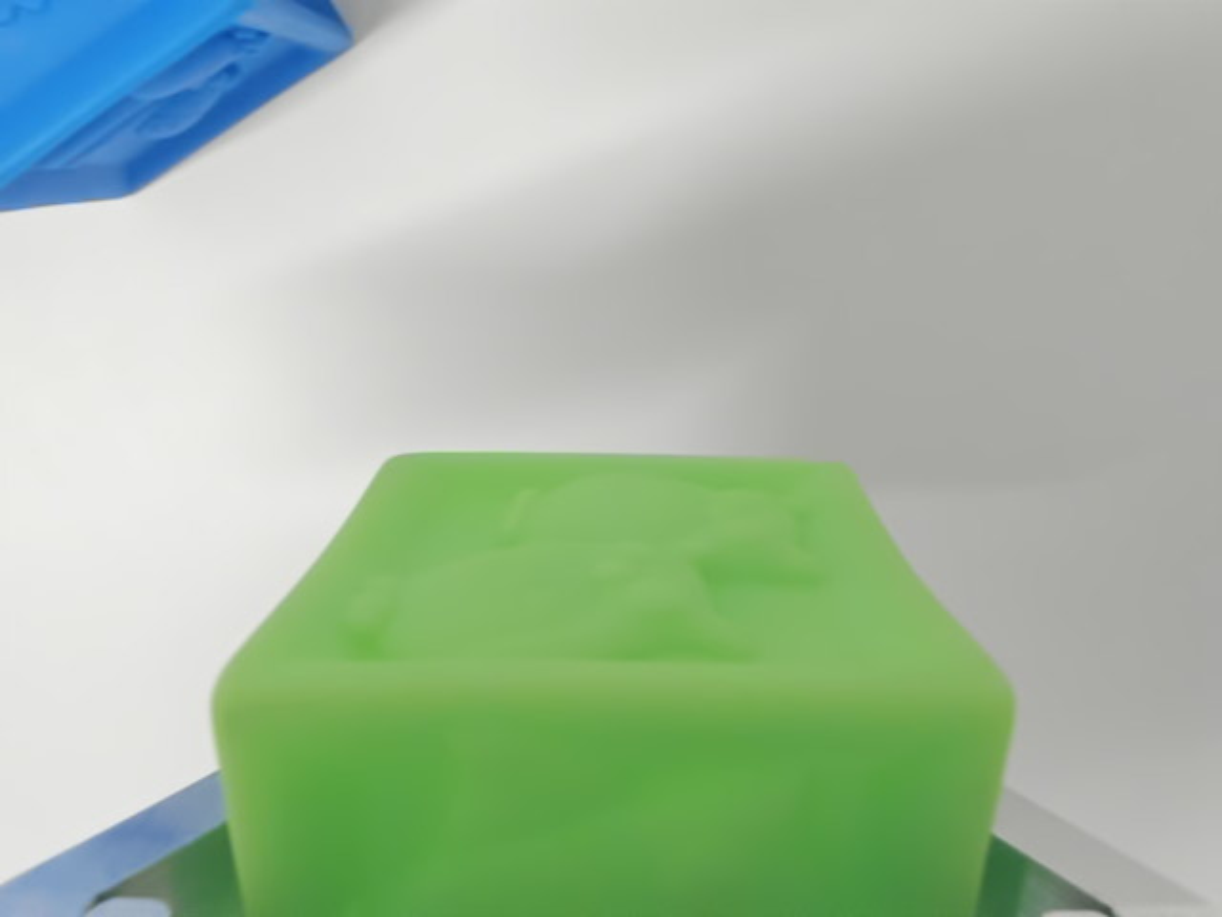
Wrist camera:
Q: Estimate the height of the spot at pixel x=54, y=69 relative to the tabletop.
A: around 49 mm
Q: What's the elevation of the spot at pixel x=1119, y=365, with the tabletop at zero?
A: around 0 mm
